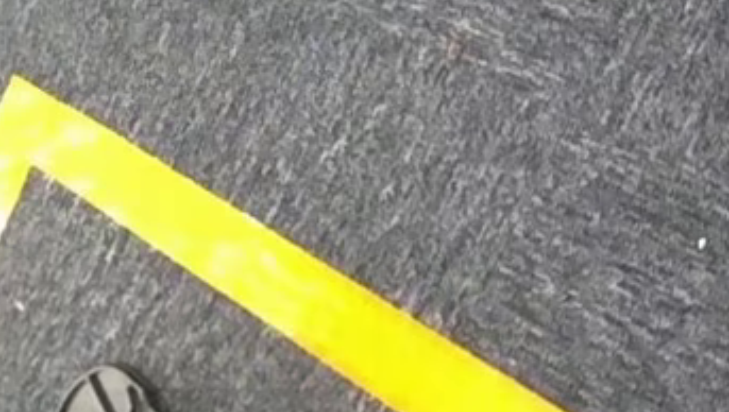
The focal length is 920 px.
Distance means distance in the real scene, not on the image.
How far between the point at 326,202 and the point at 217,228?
3.34 inches

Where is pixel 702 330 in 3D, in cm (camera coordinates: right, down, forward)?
(19.0, 6.9, 59.8)

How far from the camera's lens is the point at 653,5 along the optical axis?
598mm

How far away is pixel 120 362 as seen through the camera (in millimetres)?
700

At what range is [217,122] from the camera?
673mm

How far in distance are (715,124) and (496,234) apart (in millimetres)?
142

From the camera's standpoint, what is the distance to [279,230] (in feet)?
2.170

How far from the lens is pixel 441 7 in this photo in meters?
0.629

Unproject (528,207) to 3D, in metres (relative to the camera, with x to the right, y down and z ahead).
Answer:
(0.099, -0.001, 0.619)

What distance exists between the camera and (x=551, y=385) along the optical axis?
619mm

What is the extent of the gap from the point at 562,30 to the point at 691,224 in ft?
0.451

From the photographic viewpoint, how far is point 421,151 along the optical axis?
635 mm

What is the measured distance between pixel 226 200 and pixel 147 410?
6.55 inches

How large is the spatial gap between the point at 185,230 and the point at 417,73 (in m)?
0.205

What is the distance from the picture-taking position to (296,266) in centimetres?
65.9

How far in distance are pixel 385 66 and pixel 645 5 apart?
16.3cm

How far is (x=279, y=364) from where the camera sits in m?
0.664

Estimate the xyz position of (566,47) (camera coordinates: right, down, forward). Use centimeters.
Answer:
(12.4, -10.1, 61.1)
